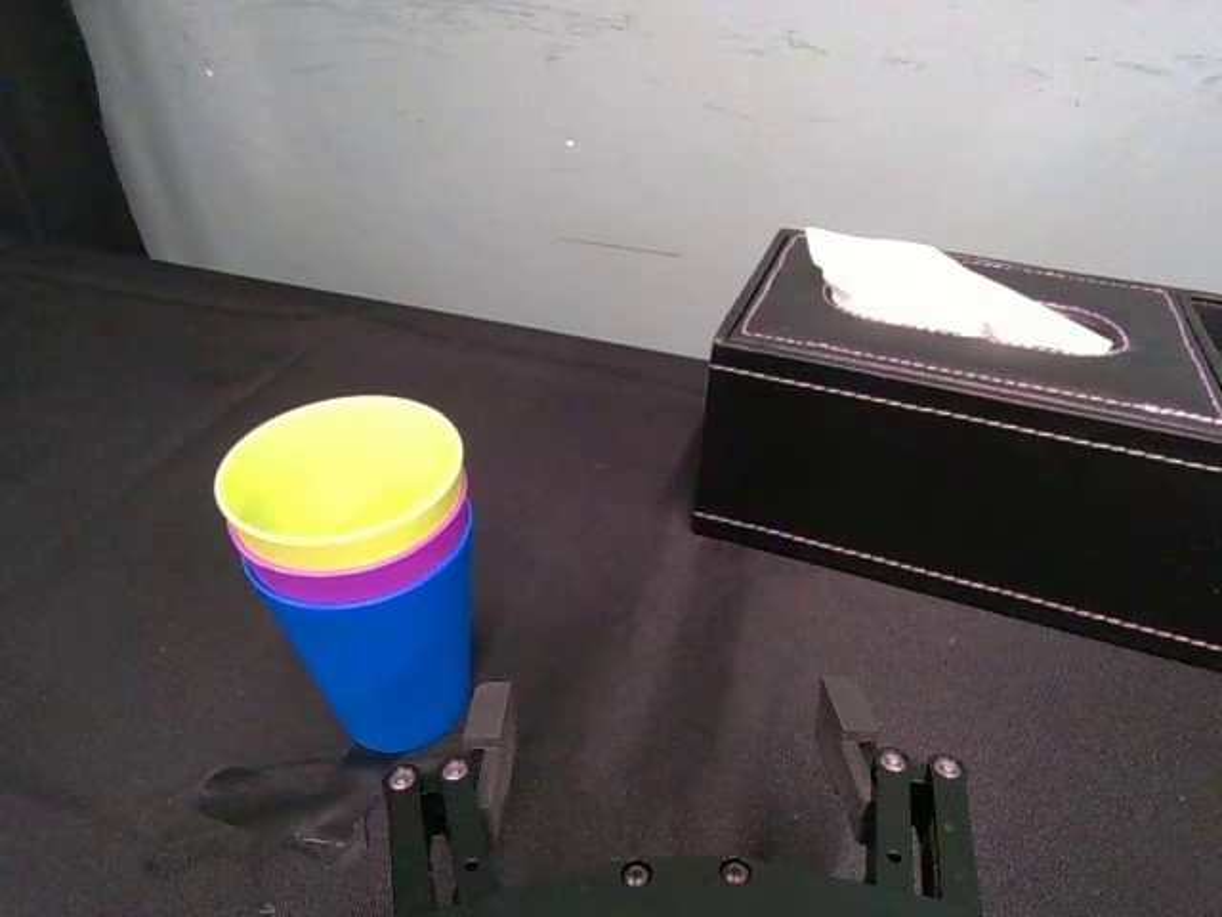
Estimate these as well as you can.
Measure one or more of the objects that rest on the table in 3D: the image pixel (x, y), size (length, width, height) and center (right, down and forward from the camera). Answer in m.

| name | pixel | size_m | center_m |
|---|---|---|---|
| blue plastic cup | [394, 671] | [0.056, 0.018, 0.078] | [-0.064, 0.065, 0.224] |

